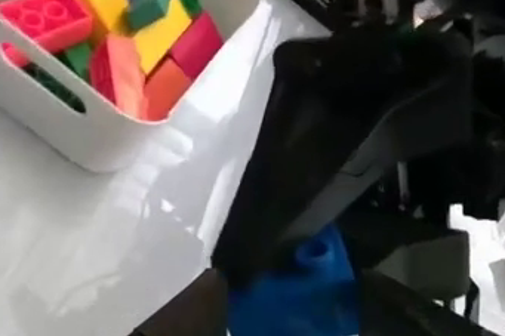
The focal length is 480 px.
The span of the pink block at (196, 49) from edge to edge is 0.030 m.
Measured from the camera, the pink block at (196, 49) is 0.369 m away.
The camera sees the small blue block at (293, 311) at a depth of 0.111 m.
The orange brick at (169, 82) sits 0.342 m from the camera.
